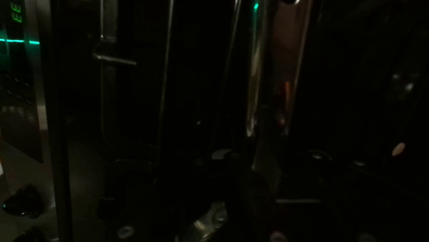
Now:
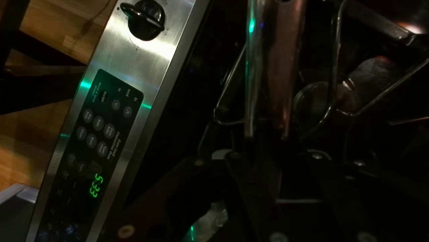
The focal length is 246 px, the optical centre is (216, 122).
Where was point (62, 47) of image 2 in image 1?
out of view
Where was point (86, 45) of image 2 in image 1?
out of view
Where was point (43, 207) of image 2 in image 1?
out of view
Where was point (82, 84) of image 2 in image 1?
out of view
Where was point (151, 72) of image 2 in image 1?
out of view
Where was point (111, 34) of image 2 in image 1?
out of view
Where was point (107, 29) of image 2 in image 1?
out of view
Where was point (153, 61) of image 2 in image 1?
out of view
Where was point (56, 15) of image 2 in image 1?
out of view
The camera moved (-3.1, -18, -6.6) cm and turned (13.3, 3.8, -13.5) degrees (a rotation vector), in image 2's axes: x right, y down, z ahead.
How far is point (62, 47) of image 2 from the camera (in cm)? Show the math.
Same point in image 1: out of view, so can't triangulate
Estimated depth ≈ 114.4 cm
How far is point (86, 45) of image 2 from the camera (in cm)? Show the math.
Same point in image 1: out of view, so can't triangulate
Estimated depth ≈ 114.4 cm
